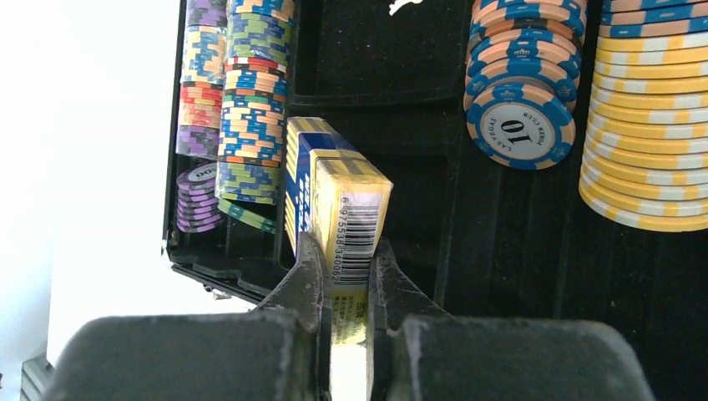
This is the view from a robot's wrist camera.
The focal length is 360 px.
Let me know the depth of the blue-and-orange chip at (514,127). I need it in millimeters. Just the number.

136

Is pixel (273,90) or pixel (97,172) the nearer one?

pixel (273,90)

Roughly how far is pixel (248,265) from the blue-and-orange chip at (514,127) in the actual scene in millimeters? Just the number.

164

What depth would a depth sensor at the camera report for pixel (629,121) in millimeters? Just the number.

107

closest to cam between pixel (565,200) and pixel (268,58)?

pixel (565,200)

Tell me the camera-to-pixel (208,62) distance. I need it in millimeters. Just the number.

217

